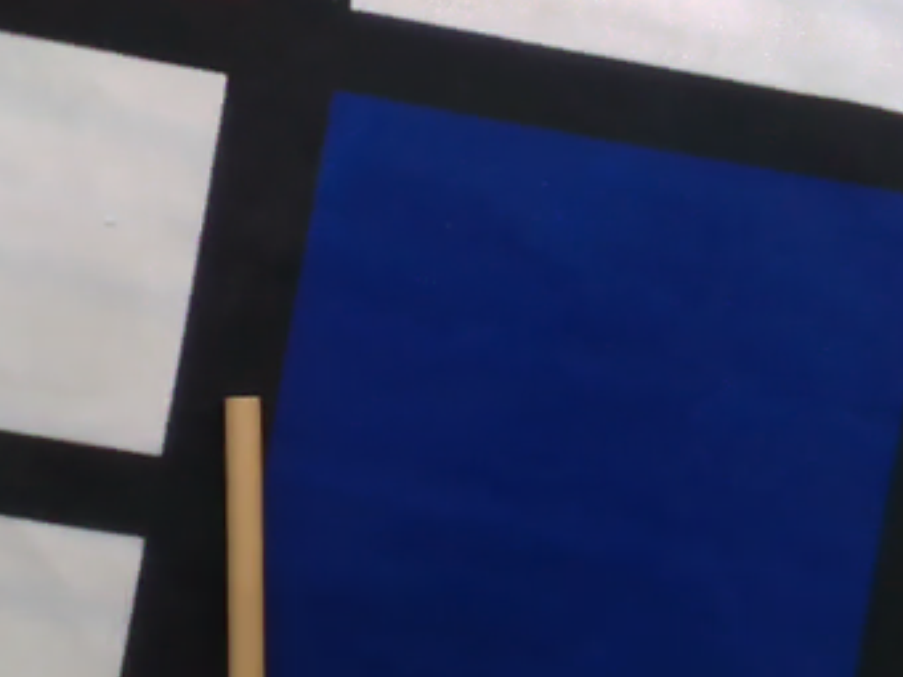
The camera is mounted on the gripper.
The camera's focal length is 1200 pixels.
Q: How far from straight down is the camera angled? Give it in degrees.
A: 8
